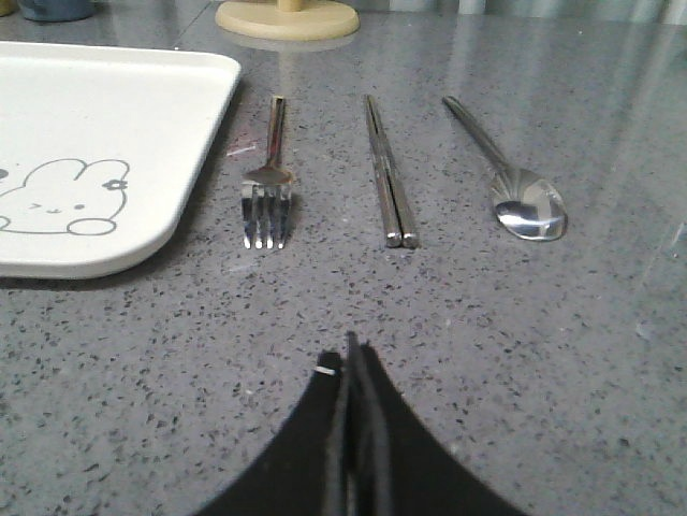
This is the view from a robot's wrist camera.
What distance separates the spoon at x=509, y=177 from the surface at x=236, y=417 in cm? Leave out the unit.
20.3
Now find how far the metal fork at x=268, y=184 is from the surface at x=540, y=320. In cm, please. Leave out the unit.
13.0
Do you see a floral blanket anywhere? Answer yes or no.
No
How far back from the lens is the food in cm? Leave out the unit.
No food visible
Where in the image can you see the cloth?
Not in frame
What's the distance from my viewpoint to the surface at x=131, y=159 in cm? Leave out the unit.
28.9
